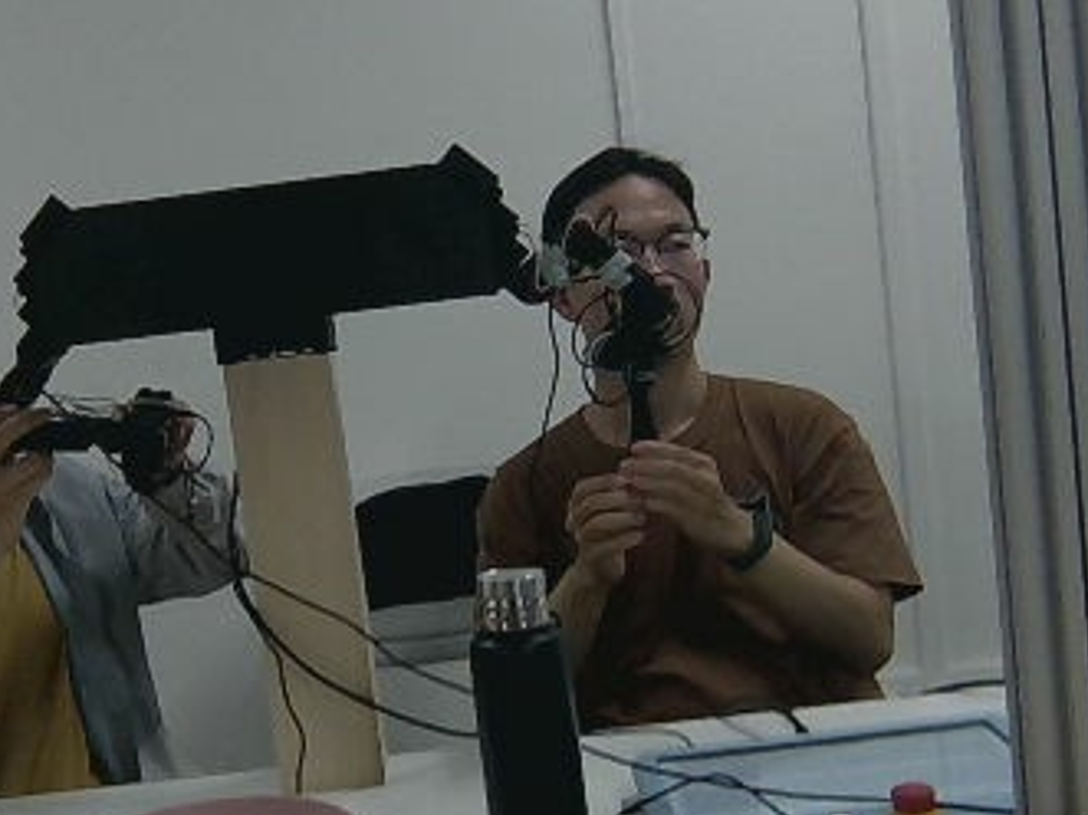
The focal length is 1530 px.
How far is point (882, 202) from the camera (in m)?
2.580
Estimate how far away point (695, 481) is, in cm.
149.5
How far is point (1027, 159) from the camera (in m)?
0.678
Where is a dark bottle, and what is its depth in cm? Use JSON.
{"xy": [520, 658], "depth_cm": 104.7}
